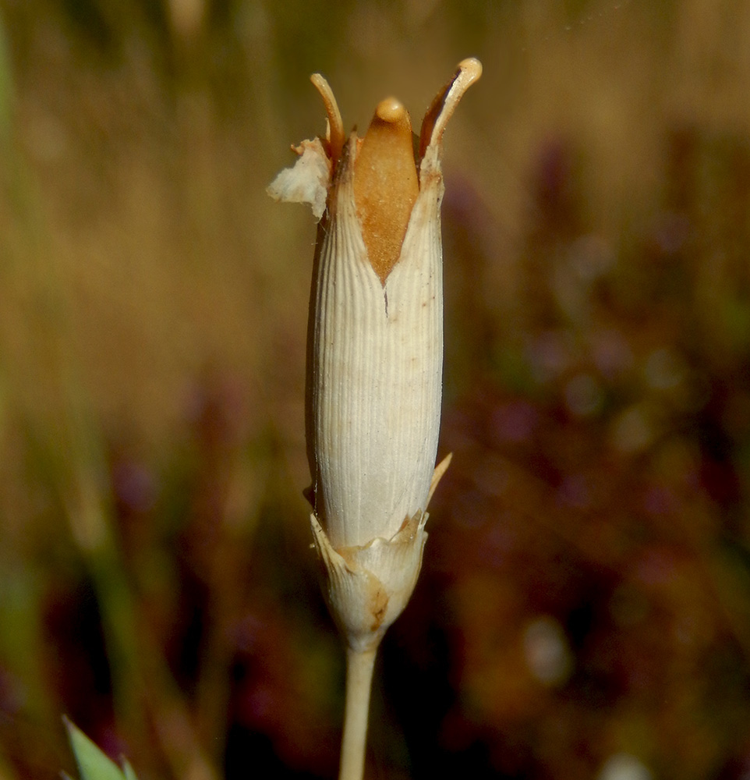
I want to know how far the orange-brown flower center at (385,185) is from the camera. 5.0 cm.
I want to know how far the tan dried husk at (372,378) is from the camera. 5.2 cm.
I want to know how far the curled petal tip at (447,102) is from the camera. 5.0 cm.
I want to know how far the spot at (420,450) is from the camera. 5.4 cm.
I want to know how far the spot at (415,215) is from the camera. 5.0 cm.
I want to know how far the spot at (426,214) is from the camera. 5.0 cm.
